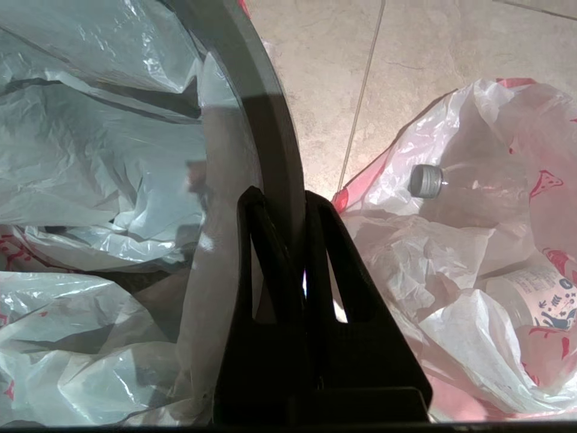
<question>How far apart, point to point, are pixel x=321, y=118 and pixel x=499, y=53, in centimetres? Tell me briefly.</question>
<answer>Roughly 18.0 centimeters in a straight line.</answer>
<question>Estimate the depth separation of pixel x=484, y=61 relative to pixel x=530, y=89. I need it in centimetres. Tell me briefly.</question>
<answer>Close to 7.1 centimeters.</answer>
<question>Quick sanity check: pixel x=452, y=193 more than 46 centimeters out from the camera? (yes/no)</question>
<answer>no</answer>
<question>How much distance separates the camera from pixel x=321, y=118, in centimetres? Tell me briefly.</question>
<answer>Roughly 36.5 centimeters from the viewpoint.</answer>
<question>From pixel x=452, y=193, how far is pixel x=484, y=61, in centimetres? Tell me briefly.</question>
<answer>roughly 14.9 centimeters</answer>
<question>For this image, determine the depth of pixel x=451, y=32. I need it in centimetres. Tell me briefly.</question>
<answer>Maybe 37.3 centimeters.</answer>
<question>What depth would a depth sensor at the camera report for pixel x=499, y=53, in centimetres? Answer in a sentence.</question>
<answer>It's roughly 37.4 centimeters from the lens.</answer>
